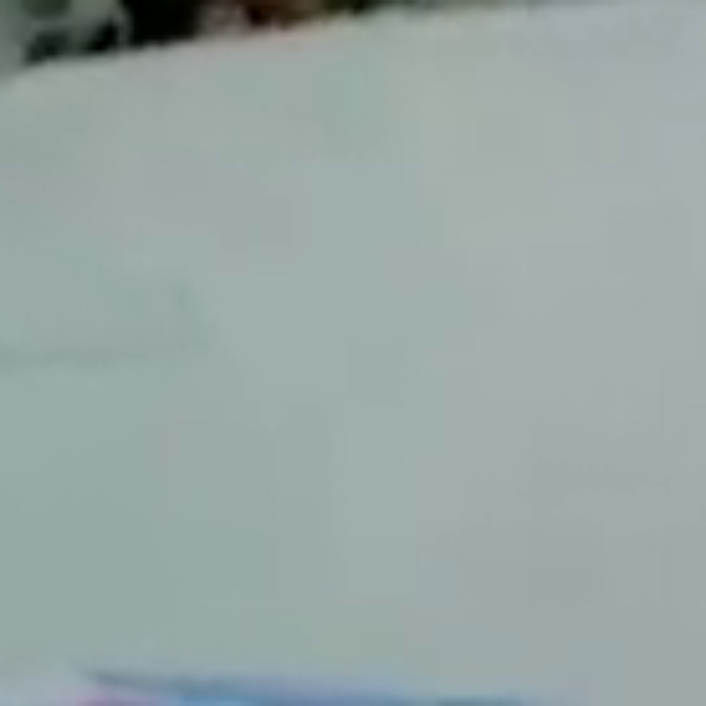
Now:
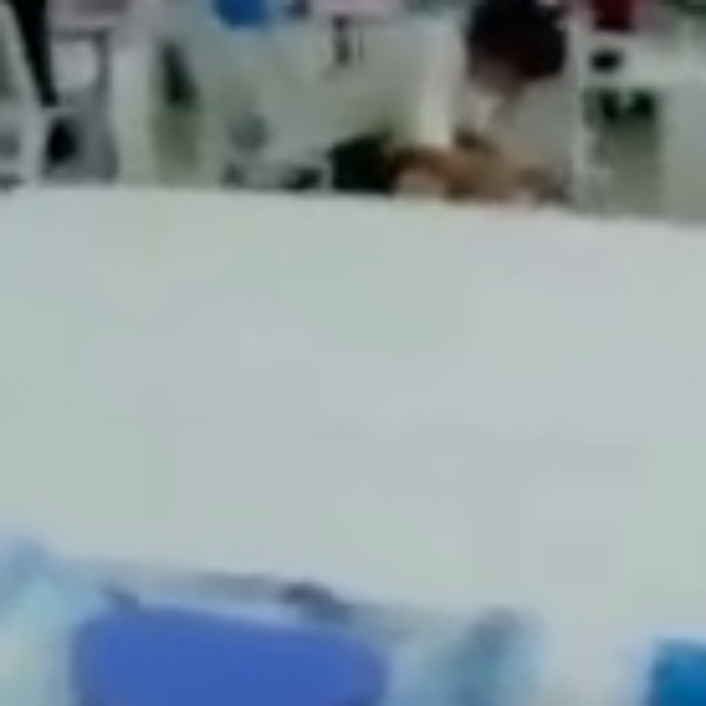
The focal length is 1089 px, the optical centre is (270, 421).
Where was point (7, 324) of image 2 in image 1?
out of view
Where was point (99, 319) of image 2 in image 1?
out of view
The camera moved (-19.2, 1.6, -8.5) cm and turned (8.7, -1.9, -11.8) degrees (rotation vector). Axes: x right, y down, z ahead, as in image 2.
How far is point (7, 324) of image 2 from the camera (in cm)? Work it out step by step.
In image 1: out of view, so can't triangulate
Estimated depth ≈ 77.3 cm
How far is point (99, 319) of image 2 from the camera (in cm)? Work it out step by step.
In image 1: out of view, so can't triangulate
Estimated depth ≈ 78.1 cm
